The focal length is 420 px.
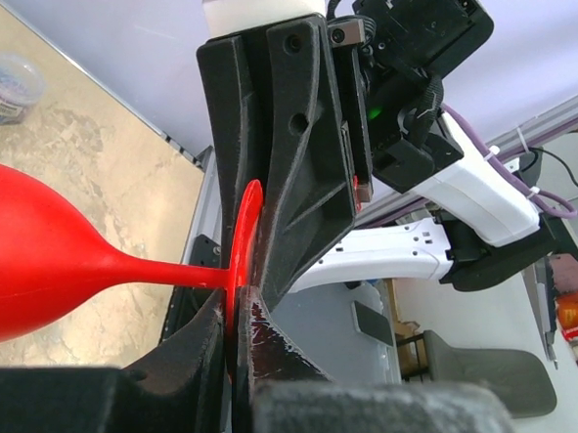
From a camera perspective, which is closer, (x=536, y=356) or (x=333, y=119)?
(x=333, y=119)

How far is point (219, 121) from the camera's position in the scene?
0.19 m

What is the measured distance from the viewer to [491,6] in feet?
1.87

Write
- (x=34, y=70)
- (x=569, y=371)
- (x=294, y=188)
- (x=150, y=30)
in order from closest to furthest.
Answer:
(x=294, y=188)
(x=34, y=70)
(x=150, y=30)
(x=569, y=371)

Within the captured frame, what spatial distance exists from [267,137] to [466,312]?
2666 mm

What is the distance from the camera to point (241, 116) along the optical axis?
189mm

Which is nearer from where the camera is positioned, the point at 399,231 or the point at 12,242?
the point at 12,242

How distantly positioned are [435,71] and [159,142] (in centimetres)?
48.5

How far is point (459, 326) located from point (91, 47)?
2.48 m

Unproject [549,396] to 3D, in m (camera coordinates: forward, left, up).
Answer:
(1.976, -1.190, -0.826)

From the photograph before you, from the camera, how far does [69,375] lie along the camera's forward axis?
33mm

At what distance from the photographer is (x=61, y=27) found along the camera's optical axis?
1.944ft

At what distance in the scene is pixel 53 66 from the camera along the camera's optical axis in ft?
1.80

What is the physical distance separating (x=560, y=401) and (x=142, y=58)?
93.31 inches

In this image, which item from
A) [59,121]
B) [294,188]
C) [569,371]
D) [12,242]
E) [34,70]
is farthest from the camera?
[569,371]

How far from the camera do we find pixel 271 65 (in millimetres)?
183

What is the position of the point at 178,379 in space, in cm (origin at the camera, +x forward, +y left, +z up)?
(6.9, 1.9, -2.8)

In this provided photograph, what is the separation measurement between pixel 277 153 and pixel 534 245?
375 mm

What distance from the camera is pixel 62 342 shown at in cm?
39.5

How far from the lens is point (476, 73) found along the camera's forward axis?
0.64 metres

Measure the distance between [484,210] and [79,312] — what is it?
41.9cm

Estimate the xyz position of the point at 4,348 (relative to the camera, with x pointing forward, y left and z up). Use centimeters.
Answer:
(35.3, 25.3, -11.7)

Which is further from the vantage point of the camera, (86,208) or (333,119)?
(86,208)
